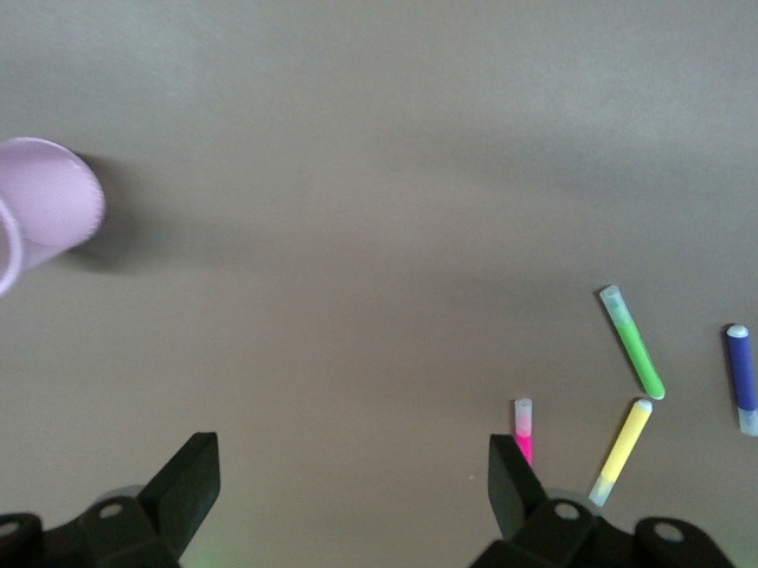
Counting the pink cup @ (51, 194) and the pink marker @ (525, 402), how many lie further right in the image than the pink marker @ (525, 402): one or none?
None
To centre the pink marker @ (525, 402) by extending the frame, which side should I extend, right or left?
Right
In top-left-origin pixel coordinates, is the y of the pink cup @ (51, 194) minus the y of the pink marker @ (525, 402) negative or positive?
Negative
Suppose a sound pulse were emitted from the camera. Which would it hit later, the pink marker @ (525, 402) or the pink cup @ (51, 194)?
The pink marker
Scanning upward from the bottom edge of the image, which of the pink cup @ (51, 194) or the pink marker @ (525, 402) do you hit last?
The pink cup
